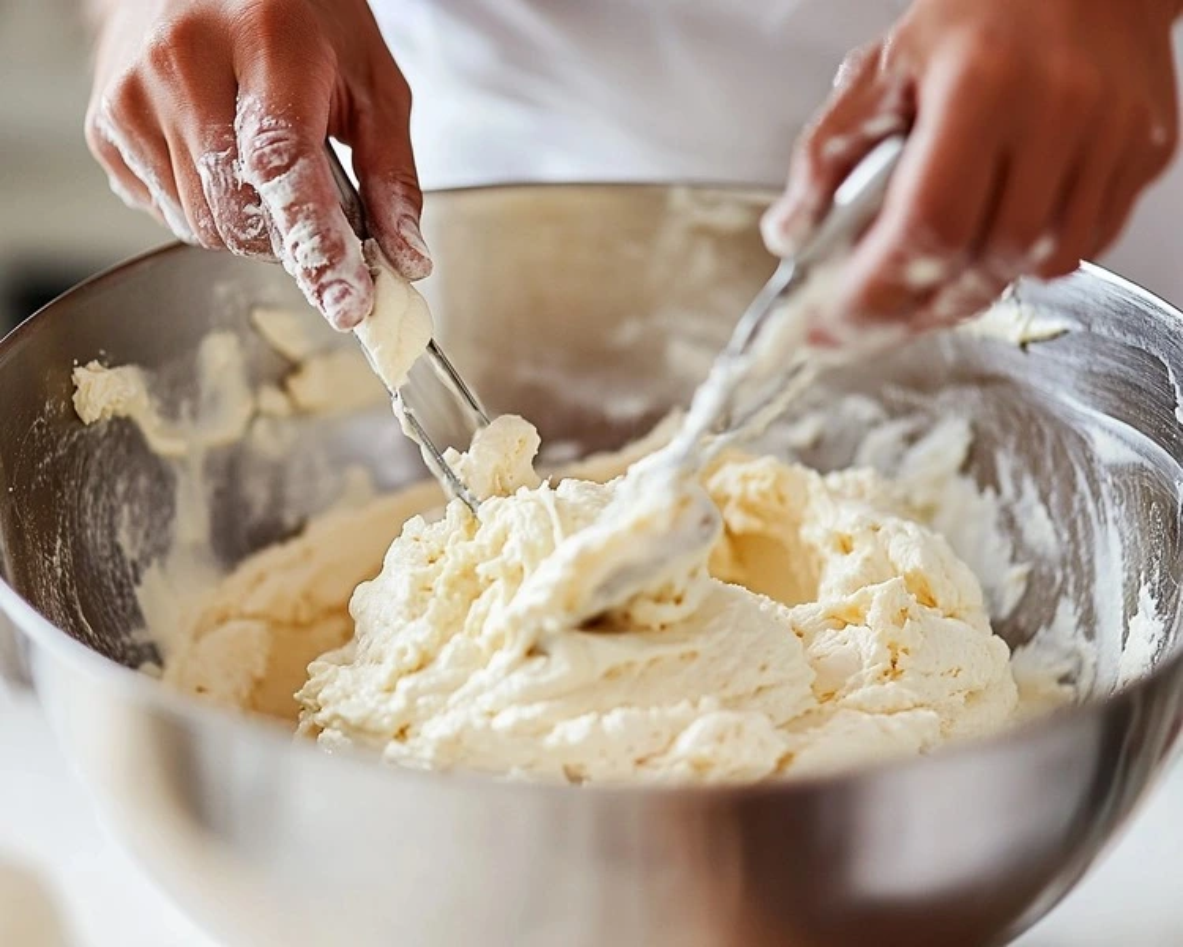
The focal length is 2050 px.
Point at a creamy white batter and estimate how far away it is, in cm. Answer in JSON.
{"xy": [622, 674], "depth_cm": 58.8}
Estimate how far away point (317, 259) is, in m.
0.624
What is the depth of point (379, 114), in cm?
69.1
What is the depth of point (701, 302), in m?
0.801
